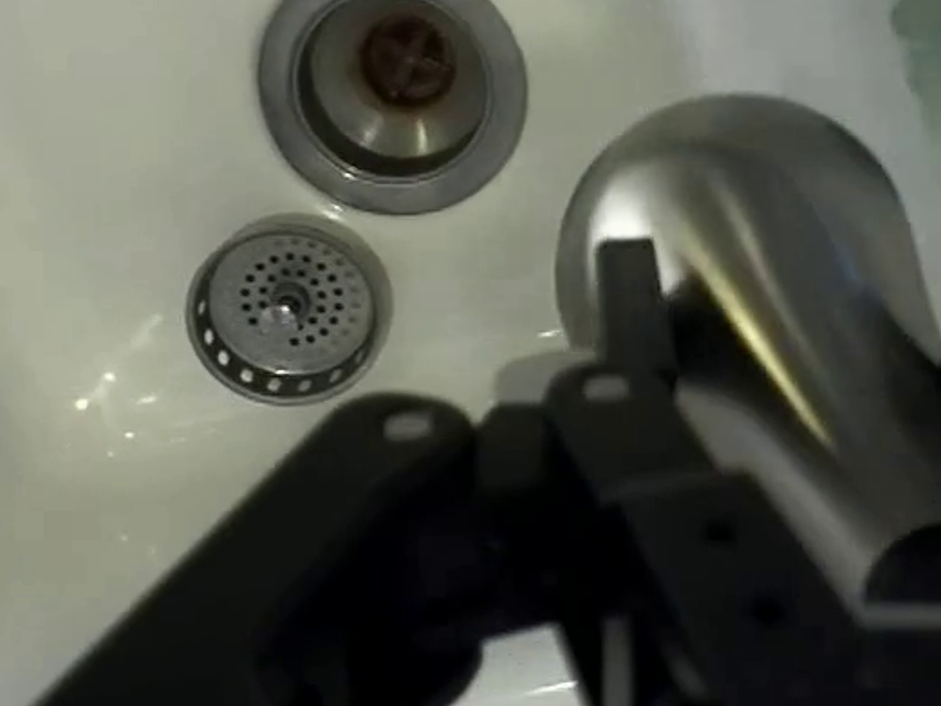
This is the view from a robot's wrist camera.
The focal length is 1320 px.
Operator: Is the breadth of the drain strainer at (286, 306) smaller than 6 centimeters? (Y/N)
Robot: N.
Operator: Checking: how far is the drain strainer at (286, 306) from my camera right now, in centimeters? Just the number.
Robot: 57.0
